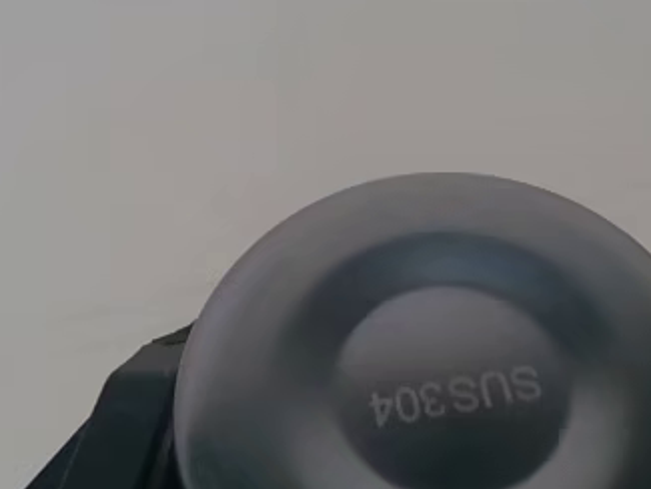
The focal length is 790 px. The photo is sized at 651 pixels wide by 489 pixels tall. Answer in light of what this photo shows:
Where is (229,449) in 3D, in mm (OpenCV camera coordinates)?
(-8, 17, 65)

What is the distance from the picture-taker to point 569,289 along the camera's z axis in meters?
0.069

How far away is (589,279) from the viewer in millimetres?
70

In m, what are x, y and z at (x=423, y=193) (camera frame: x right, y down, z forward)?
(0.010, -0.005, 0.078)

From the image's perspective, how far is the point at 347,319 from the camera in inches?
2.70

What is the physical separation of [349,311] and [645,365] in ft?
0.085

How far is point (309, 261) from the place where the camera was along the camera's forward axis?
7.3 cm

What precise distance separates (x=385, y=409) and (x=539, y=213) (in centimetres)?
2.5

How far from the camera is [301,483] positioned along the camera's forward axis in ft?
0.204

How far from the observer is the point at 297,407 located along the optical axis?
0.065m

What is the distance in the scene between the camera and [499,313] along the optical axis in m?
0.068

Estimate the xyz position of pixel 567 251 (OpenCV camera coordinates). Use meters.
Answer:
(0.022, 0.001, 0.072)

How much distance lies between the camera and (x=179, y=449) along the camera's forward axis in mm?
67

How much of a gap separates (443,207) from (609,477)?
2.9 centimetres

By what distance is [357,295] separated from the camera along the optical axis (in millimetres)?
69
